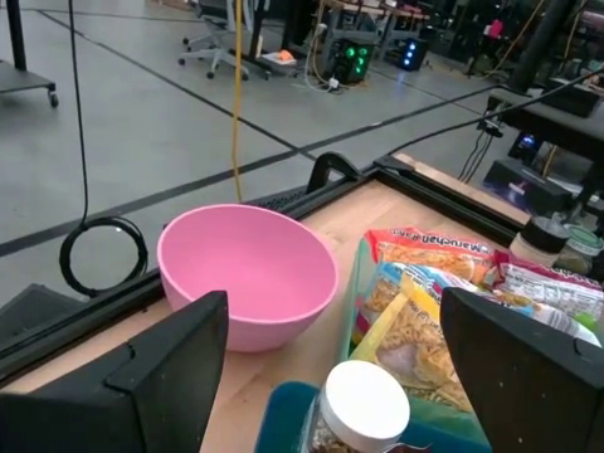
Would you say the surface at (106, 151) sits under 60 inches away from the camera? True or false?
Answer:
False.
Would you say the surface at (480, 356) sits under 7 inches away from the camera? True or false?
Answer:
True.
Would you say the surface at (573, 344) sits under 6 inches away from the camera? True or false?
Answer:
True.
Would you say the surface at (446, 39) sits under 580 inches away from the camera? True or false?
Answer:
True.
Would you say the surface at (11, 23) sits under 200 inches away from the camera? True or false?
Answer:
True.
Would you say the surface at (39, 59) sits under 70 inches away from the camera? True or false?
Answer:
False.
